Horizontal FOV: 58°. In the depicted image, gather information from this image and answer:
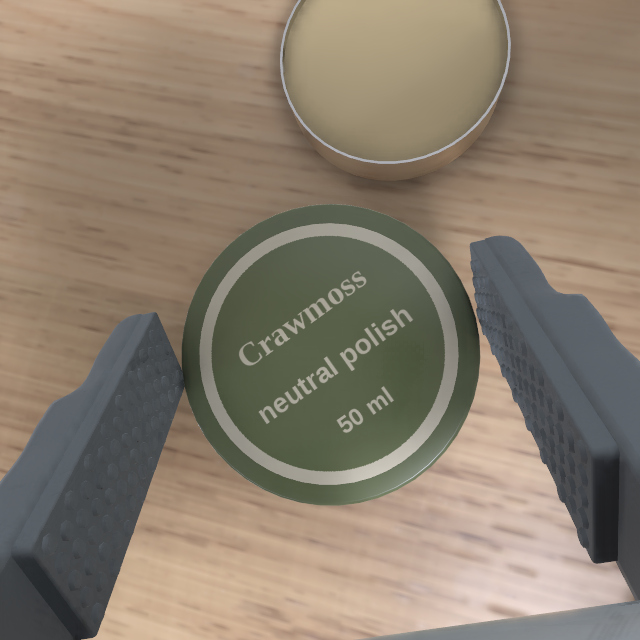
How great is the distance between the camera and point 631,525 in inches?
2.85

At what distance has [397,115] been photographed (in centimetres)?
17.7

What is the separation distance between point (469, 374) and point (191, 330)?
0.228ft

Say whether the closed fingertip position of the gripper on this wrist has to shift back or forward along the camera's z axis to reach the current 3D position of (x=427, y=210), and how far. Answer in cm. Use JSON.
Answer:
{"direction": "forward", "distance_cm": 4.2}

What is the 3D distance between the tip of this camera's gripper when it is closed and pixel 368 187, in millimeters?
63

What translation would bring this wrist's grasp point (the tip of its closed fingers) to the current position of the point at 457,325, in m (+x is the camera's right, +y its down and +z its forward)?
(0.033, 0.005, -0.009)

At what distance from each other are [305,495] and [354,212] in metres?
0.070

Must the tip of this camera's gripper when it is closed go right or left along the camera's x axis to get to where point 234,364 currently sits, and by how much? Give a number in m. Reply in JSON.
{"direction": "left", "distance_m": 0.021}

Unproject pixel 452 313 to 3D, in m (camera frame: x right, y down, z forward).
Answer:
(0.032, -0.002, 0.138)

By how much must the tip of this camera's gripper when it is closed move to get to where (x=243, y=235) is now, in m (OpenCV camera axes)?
(-0.019, -0.018, 0.000)

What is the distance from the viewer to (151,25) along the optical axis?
20.7 centimetres

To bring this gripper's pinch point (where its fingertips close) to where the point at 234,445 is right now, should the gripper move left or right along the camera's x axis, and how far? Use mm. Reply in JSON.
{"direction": "left", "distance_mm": 21}

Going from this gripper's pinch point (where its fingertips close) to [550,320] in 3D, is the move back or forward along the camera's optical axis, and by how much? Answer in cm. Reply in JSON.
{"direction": "back", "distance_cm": 5.0}

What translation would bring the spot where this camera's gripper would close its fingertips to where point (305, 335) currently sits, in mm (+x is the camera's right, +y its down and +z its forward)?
(-3, 7, -4)

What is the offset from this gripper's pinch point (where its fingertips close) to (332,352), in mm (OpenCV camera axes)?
(3, 11, -5)

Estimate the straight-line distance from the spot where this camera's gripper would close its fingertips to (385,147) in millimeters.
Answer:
62

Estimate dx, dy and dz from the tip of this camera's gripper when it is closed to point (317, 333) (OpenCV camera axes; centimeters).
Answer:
(0.0, 0.7, -0.5)

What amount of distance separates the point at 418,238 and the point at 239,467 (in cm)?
7.1

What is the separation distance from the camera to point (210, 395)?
0.144 meters

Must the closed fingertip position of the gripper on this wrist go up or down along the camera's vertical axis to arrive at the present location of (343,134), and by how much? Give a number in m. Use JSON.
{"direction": "up", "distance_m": 0.054}
